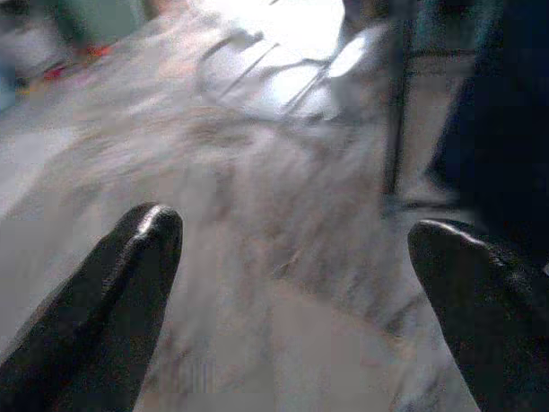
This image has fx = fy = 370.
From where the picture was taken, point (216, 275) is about 84.1cm away.
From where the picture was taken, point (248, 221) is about 93.1cm away.
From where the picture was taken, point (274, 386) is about 67.6cm away.
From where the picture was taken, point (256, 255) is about 86.4cm away.
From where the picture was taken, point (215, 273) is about 84.4cm away.
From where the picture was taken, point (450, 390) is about 63.5cm away.
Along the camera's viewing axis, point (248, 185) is 101.5cm out.
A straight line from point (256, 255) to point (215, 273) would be 10.3cm long.
